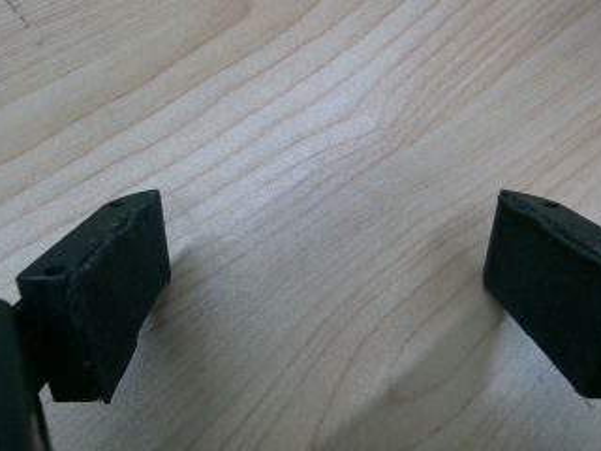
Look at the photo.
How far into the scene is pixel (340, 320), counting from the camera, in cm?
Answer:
about 9.7 centimeters
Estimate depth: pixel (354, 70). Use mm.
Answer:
about 128 millimeters
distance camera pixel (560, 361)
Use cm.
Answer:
about 6.8 centimeters
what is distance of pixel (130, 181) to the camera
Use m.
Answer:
about 0.111 meters
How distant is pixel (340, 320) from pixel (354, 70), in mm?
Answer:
about 78 millimeters
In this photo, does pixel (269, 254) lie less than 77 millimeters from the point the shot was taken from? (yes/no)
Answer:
no
